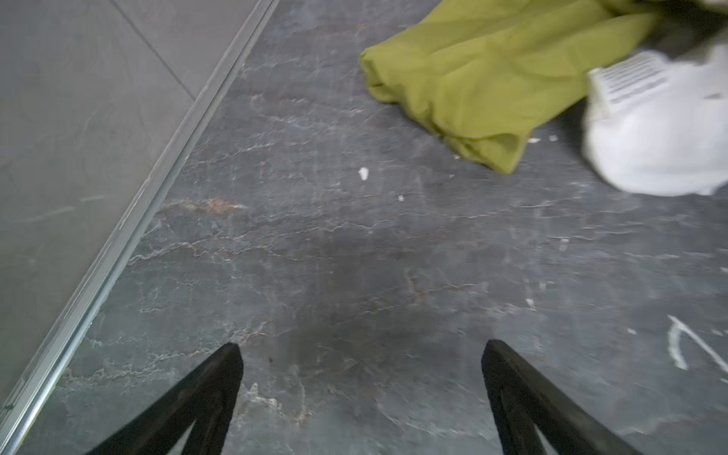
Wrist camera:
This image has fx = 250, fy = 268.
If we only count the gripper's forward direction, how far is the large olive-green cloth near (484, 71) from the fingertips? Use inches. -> 4.2
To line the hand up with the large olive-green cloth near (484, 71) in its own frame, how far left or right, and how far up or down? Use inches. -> right 2.8 / up 3.6
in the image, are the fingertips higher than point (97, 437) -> yes
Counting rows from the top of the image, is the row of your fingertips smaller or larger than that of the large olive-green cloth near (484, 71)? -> larger
